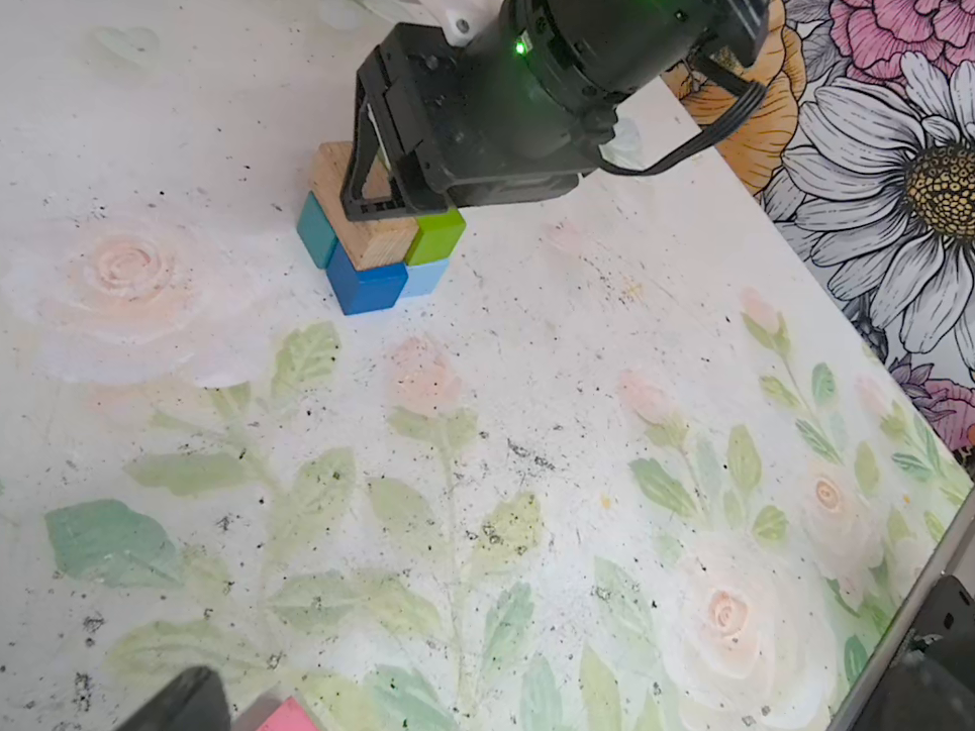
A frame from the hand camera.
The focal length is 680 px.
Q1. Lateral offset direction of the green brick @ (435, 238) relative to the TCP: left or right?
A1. left

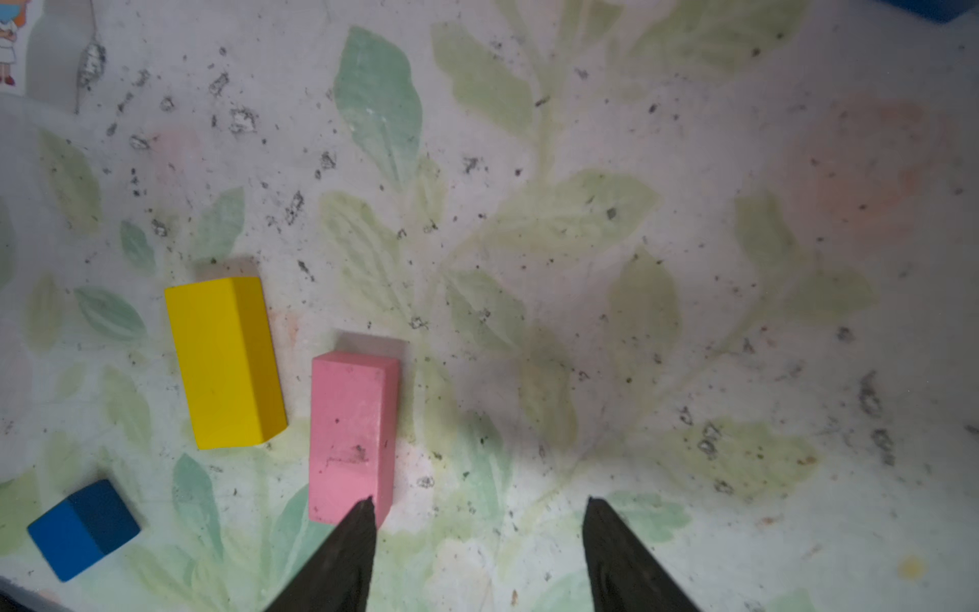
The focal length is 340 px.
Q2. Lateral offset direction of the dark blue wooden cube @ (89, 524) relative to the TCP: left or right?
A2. left

